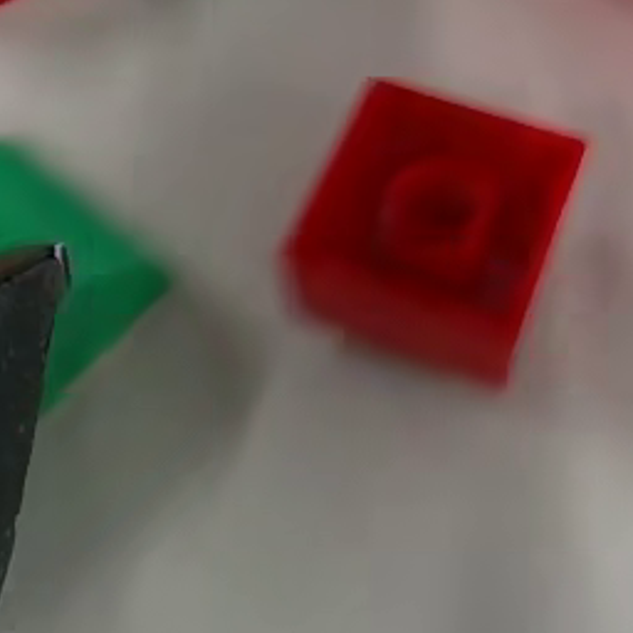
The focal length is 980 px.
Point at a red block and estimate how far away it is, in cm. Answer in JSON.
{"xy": [416, 246], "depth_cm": 11.9}
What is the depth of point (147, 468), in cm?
13.0
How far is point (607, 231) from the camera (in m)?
0.14
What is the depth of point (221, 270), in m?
0.14
